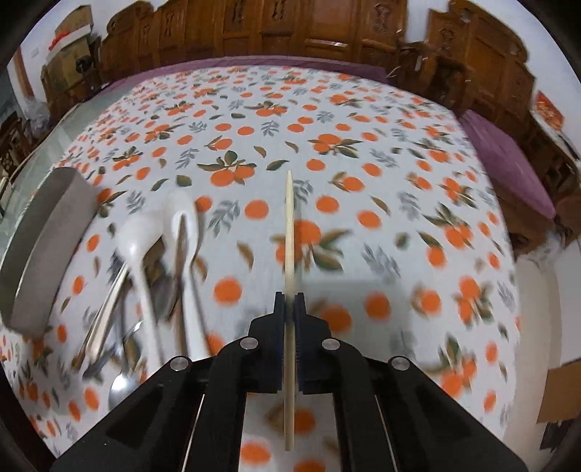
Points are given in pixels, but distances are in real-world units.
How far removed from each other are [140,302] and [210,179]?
0.134 metres

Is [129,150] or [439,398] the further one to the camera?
[129,150]

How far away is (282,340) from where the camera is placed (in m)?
0.084

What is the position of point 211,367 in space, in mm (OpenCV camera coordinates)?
(-27, 42, 65)

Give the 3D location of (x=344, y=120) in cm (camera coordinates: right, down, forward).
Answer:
(7.6, -17.2, 26.8)

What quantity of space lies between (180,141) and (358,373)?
0.303 meters

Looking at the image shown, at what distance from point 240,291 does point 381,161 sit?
204 millimetres

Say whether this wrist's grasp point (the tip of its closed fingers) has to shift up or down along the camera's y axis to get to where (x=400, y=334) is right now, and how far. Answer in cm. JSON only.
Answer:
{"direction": "down", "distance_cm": 2.9}

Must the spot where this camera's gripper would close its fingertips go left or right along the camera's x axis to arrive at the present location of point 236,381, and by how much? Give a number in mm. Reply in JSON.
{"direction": "left", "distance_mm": 18}

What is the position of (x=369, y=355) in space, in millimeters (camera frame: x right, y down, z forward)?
(55, 76, 133)

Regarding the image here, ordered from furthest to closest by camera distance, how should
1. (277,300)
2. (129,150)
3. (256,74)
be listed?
1. (256,74)
2. (129,150)
3. (277,300)

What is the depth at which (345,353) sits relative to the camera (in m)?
0.074

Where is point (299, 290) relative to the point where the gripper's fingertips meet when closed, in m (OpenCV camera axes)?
(0.006, -0.004, 0.027)

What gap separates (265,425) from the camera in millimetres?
110

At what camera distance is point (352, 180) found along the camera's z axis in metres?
0.209

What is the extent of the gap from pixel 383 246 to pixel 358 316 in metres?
0.063

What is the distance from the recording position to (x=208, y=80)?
36.4cm

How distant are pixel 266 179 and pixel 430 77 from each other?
1.706 feet

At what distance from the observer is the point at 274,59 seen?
2.432 feet

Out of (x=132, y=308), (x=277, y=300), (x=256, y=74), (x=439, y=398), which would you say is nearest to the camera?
(x=439, y=398)

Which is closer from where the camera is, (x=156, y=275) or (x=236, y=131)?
(x=156, y=275)

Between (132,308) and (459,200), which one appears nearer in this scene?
(132,308)

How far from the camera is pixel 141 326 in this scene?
0.451ft

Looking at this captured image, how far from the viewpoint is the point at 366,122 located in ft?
0.881

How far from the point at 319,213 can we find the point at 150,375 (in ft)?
0.622

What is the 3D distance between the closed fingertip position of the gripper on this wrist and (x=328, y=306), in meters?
0.034

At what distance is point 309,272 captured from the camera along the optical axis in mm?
163
